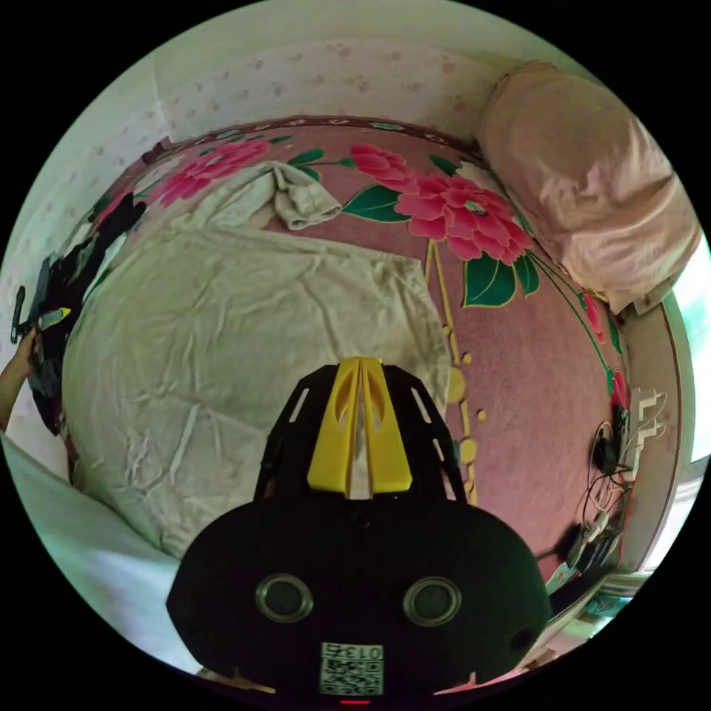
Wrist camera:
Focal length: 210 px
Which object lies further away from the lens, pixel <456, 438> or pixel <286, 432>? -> My answer is pixel <456, 438>.
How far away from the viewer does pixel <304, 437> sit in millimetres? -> The depth is 73 mm.
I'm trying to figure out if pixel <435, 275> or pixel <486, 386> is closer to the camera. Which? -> Pixel <486, 386>, it seems.
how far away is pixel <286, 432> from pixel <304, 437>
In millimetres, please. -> It's about 8 mm.
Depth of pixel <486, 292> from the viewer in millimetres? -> About 327 mm.
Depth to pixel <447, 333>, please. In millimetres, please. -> 294 mm.
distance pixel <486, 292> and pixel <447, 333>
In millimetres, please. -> Straight line: 137 mm.
